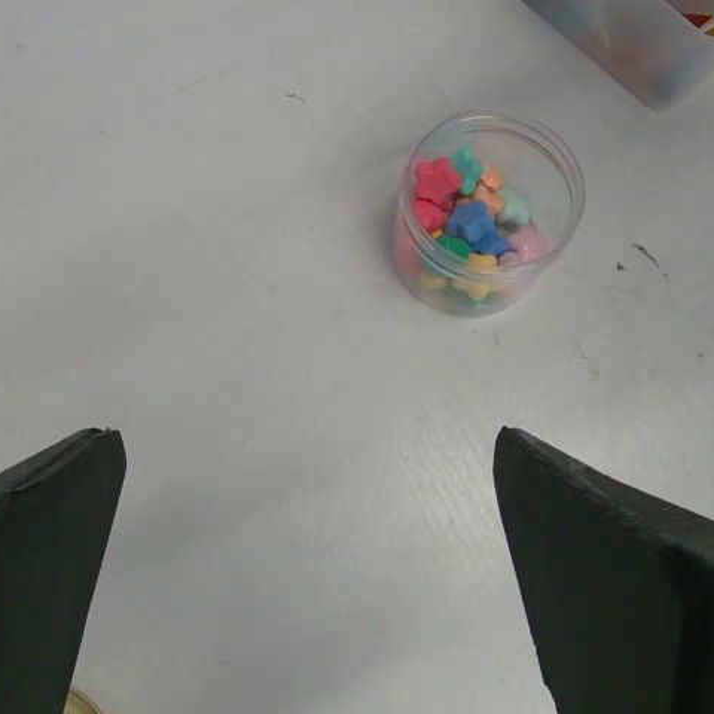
From the wrist camera view, how far is the small round cup at (513, 145) from the fingertips? Use a full sentence.
Answer:
The straight-line distance between the gripper tips and the small round cup at (513, 145) is 22.5 cm.
